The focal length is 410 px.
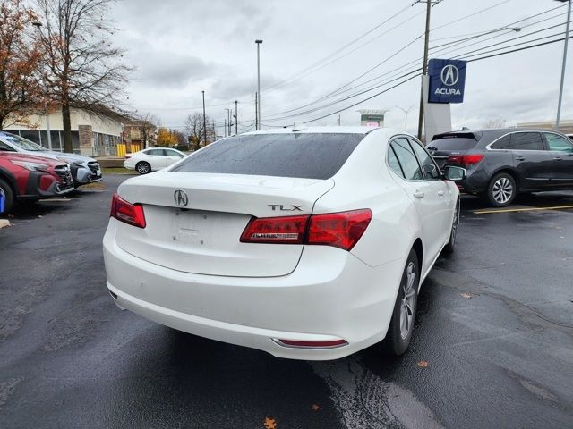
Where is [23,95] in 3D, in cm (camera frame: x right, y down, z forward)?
(-951, -433, 1481)

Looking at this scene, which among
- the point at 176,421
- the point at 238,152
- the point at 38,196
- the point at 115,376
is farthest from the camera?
the point at 38,196

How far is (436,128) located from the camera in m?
17.0

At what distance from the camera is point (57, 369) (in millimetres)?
2648

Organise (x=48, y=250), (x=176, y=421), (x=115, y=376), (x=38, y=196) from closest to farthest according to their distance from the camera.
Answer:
(x=176, y=421) → (x=115, y=376) → (x=48, y=250) → (x=38, y=196)

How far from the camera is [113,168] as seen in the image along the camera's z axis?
91.0ft

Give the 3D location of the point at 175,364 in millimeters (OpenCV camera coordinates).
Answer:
(-740, 1003, 2736)

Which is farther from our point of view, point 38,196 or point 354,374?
point 38,196

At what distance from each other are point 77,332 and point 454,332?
9.66ft

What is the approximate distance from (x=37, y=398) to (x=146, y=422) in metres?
0.71

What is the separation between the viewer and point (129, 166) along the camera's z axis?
22.2 metres

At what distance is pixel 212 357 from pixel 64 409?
0.91 m

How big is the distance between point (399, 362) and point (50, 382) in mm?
2224

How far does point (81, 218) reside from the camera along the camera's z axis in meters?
8.10

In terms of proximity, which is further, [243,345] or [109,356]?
[109,356]

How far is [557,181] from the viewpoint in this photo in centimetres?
943

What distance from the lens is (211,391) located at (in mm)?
2438

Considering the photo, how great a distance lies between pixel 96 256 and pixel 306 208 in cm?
417

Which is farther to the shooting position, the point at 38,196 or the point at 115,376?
the point at 38,196

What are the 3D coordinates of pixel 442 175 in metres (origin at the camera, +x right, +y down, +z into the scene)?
(1.71, -0.43, 4.48)

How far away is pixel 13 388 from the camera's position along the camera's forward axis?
2.45 m

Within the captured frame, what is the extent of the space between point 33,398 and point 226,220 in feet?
5.05

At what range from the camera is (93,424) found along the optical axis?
2152 millimetres
